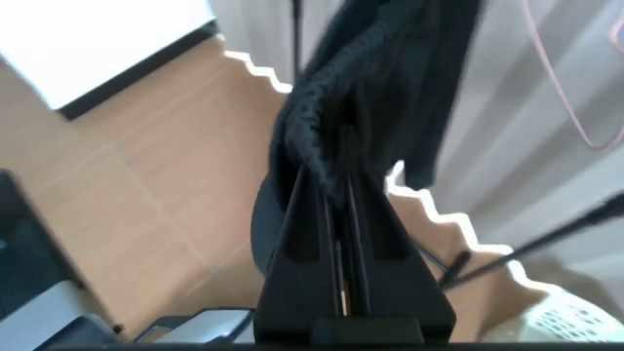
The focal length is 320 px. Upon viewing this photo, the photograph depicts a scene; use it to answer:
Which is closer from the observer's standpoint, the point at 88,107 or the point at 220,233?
the point at 220,233

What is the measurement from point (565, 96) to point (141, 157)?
5.082 ft

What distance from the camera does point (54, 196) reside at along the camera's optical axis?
4.427 ft

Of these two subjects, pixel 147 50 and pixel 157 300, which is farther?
pixel 147 50

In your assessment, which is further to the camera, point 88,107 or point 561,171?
point 88,107

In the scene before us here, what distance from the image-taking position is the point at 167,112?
5.266 ft

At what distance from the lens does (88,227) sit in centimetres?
128.6

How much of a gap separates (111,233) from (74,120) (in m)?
0.679

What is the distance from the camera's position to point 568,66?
2.077ft

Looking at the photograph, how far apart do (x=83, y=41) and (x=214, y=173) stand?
2.626 feet

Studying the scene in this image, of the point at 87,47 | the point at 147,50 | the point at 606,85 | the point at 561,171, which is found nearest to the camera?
the point at 606,85

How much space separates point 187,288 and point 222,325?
34.9 centimetres

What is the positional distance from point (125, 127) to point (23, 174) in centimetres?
46.1

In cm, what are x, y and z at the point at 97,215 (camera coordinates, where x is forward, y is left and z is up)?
(131.4, 89.3, -16.9)

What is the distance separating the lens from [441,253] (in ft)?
4.171

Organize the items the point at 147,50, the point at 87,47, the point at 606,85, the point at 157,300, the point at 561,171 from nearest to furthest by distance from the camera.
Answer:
the point at 606,85 → the point at 561,171 → the point at 157,300 → the point at 87,47 → the point at 147,50

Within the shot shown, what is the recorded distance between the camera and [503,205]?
41.10 inches

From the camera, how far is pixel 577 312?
2.965 feet

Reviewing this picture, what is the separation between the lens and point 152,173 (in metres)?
1.427

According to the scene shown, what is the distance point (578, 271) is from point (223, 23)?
1809mm

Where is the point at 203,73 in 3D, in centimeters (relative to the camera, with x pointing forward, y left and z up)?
(175.5, 59.7, 56.3)

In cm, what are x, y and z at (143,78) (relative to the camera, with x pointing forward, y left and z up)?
(171.1, 90.6, 52.5)

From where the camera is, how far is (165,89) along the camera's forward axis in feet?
5.521
